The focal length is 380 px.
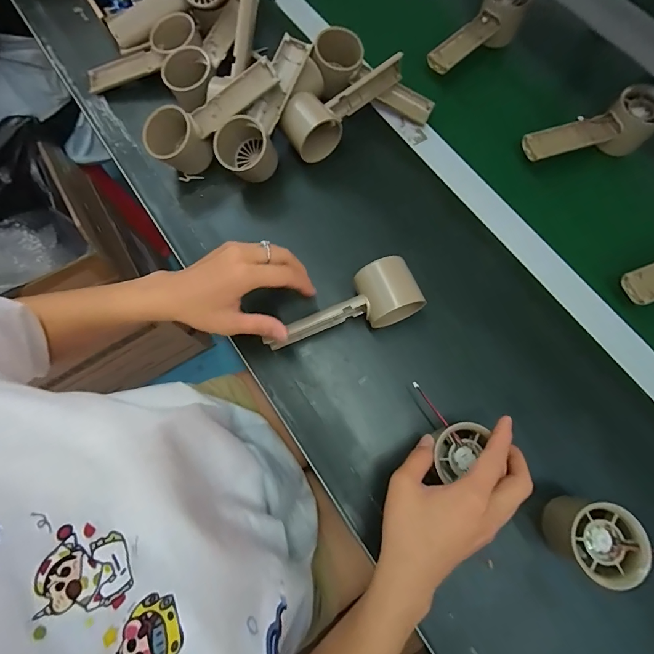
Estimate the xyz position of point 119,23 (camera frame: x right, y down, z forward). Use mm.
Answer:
(-257, -376, 443)

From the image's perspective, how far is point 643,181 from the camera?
44.2cm

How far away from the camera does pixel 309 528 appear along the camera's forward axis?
0.458m

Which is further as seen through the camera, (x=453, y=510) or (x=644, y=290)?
(x=644, y=290)

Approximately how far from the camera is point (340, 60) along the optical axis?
43.5cm

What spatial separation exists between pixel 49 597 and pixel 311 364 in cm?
26.0

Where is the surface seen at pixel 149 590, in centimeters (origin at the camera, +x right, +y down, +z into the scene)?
(-8.3, 12.3, 18.6)

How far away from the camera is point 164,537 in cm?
20.3

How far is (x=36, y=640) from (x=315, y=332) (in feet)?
0.926

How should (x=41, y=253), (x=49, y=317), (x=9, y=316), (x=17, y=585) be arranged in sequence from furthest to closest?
(x=41, y=253) > (x=49, y=317) > (x=9, y=316) > (x=17, y=585)

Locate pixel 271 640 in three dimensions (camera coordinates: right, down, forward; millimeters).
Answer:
(-33, 184, 234)

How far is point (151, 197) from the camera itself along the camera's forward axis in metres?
0.427

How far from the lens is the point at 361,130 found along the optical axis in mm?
448

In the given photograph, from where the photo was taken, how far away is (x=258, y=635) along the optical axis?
22.8 cm

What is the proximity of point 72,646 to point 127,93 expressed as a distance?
561 mm

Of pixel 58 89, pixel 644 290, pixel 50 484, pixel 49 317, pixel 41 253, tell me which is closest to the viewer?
pixel 50 484

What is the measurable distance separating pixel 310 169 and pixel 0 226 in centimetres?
74.3

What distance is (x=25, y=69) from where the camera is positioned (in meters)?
0.671

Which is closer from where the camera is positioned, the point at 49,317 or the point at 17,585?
the point at 17,585

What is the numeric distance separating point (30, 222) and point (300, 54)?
2.387 ft

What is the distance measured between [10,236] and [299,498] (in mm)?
811

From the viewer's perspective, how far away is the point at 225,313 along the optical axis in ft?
1.034

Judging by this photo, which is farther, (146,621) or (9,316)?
(9,316)
